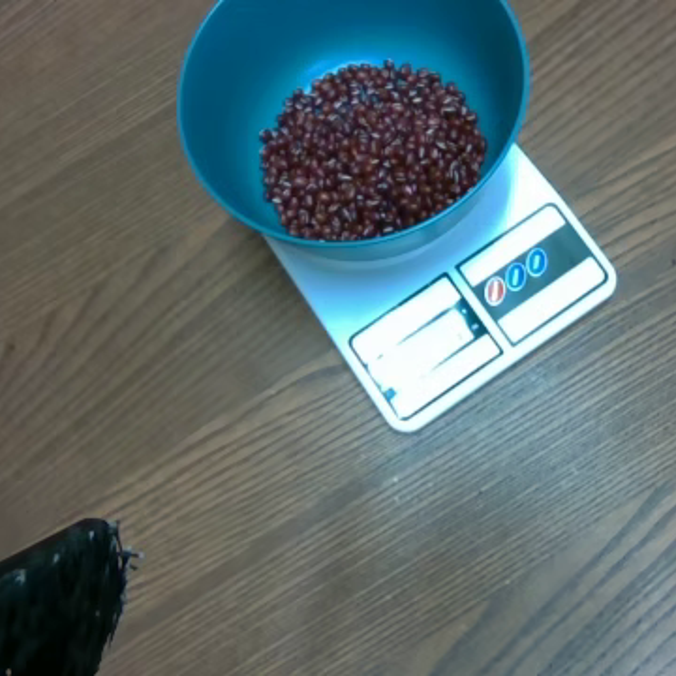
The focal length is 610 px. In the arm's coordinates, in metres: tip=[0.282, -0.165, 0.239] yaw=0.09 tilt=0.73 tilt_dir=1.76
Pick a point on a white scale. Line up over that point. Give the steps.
White scale: pixel (440, 312)
Spot straight below the gripper: (455, 521)
Offset right in the image ≈ -0.007 m
Offset up in the image ≈ 0.113 m
Image right, in the arm's axes = (cos(yaw), sin(yaw)) = (cos(0.09), sin(0.09)) = (0.996, 0.090)
Image up, in the arm's axes = (-sin(yaw), cos(yaw)) = (-0.090, 0.996)
Move = offset right × image right + offset up × image up = -0.007 × (0.996, 0.090) + 0.113 × (-0.090, 0.996) = (-0.017, 0.112) m
Target = tip + move = (0.282, -0.165) + (-0.017, 0.112) = (0.265, -0.053) m
Length of the move = √((-0.017)² + 0.112²) = 0.113 m
Lined up to begin with (within 0.02 m)? 0.113 ≥ 0.02, so no
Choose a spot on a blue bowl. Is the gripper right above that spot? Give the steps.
Blue bowl: pixel (269, 44)
Spot straight below the gripper: (455, 521)
Offset right in the image ≈ -0.098 m
Offset up in the image ≈ 0.253 m
Image right, in the arm's axes = (cos(yaw), sin(yaw)) = (cos(0.09), sin(0.09)) = (0.996, 0.090)
Image up, in the arm's axes = (-sin(yaw), cos(yaw)) = (-0.090, 0.996)
Move = offset right × image right + offset up × image up = -0.098 × (0.996, 0.090) + 0.253 × (-0.090, 0.996) = (-0.120, 0.243) m
Target = tip + move = (0.282, -0.165) + (-0.120, 0.243) = (0.162, 0.078) m
Length of the move = √((-0.120)² + 0.243²) = 0.271 m
Lined up (within 0.02 m)? 0.271 ≥ 0.02, so no
